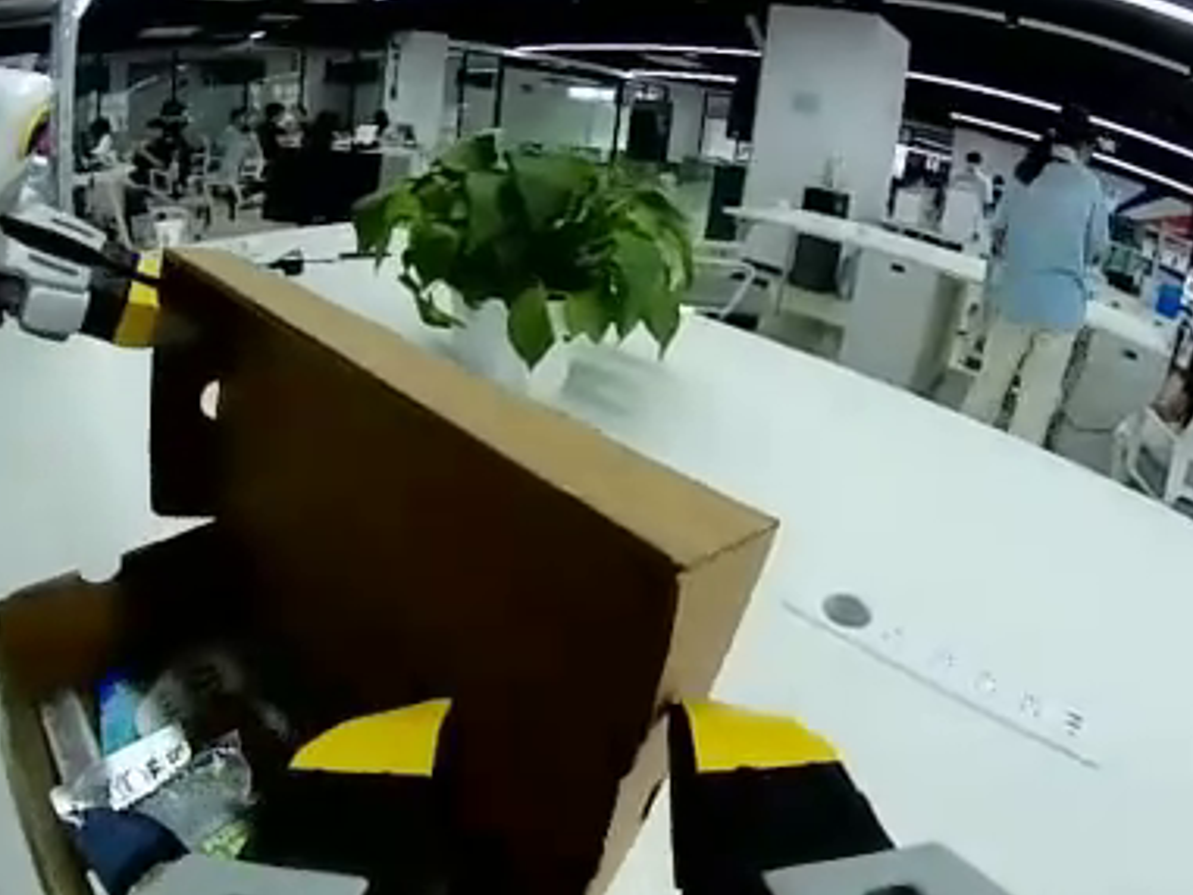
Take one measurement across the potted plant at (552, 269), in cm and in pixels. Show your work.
Real span ≈ 34.7 cm
Endpoints: (359, 226), (679, 298)
Span in the image = sqrt((679 - 359)^2 + (298 - 226)^2) = 328 px
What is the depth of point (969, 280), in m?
2.55
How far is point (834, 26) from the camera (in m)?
4.61
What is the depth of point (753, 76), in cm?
542.9
